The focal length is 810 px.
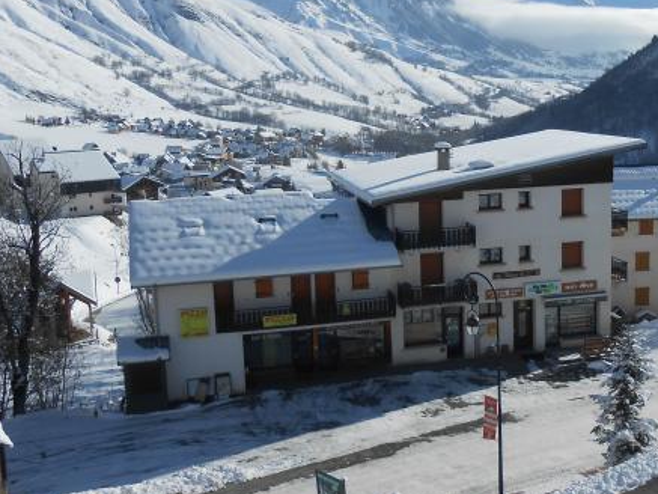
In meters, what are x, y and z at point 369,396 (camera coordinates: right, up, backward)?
(1.49, -5.36, -29.14)

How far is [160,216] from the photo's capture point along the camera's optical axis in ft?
106

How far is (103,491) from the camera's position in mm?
22478

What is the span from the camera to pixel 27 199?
30.1m

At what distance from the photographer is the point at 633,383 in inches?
796

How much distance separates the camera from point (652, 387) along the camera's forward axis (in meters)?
28.6

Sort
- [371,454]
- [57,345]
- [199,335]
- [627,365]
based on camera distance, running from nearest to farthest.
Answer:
1. [627,365]
2. [371,454]
3. [199,335]
4. [57,345]

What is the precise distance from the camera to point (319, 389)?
1178 inches

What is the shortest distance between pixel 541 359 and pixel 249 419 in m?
12.4

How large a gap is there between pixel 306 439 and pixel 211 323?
6286mm

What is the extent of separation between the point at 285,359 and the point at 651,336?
1656 centimetres

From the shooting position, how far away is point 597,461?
2266 centimetres

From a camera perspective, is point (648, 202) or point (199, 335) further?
point (648, 202)

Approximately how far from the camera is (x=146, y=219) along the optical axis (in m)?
32.0

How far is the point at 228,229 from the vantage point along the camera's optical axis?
31850 mm

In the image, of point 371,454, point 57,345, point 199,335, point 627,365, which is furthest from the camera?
point 57,345

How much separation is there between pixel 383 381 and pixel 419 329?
3.23 meters

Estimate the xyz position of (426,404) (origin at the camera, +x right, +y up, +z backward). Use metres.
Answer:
(3.44, -5.50, -28.23)

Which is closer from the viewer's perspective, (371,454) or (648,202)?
(371,454)

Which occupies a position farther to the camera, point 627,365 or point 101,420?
point 101,420

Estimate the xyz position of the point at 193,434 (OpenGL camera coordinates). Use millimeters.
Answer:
(-4276, -6004, -26838)

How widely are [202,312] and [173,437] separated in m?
4.94

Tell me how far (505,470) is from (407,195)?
505 inches
